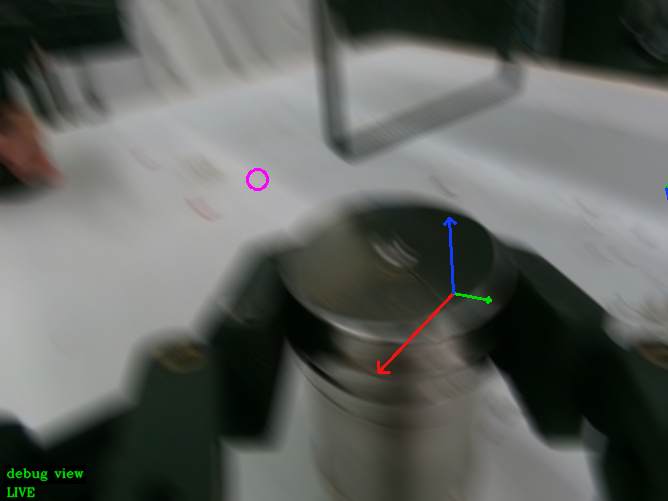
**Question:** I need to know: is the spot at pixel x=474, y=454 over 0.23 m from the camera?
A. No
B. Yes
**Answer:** A. No

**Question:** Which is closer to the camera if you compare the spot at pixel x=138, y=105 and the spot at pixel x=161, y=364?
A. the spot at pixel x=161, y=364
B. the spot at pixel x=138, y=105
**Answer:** A. the spot at pixel x=161, y=364

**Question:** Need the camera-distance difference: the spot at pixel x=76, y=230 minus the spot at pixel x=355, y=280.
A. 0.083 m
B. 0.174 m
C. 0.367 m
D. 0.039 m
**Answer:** B. 0.174 m

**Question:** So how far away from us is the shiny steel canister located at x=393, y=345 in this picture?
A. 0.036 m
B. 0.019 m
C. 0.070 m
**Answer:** C. 0.070 m

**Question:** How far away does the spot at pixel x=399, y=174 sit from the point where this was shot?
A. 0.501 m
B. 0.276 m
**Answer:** B. 0.276 m

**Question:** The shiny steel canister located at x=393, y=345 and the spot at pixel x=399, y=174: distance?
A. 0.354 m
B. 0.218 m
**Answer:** B. 0.218 m

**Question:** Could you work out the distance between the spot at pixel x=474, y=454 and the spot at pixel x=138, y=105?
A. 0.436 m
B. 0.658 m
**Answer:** A. 0.436 m

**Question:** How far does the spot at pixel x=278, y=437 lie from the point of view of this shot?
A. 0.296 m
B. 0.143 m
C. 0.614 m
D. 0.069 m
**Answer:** B. 0.143 m

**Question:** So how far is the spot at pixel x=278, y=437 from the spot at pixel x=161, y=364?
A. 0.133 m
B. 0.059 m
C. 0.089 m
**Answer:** C. 0.089 m

